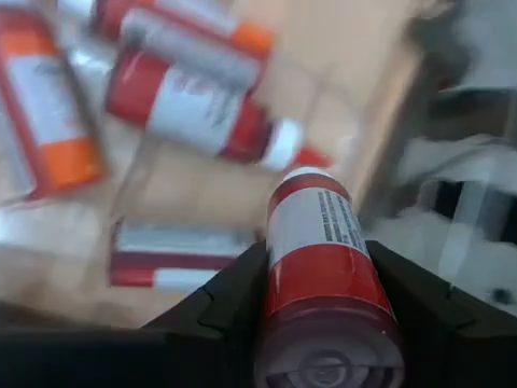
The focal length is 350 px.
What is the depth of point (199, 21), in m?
0.17
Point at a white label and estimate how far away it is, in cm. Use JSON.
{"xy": [195, 109], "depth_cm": 16.9}
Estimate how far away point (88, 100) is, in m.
0.17
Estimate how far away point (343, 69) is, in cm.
23.3
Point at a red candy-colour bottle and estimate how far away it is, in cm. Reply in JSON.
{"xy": [162, 97], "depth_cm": 16.5}
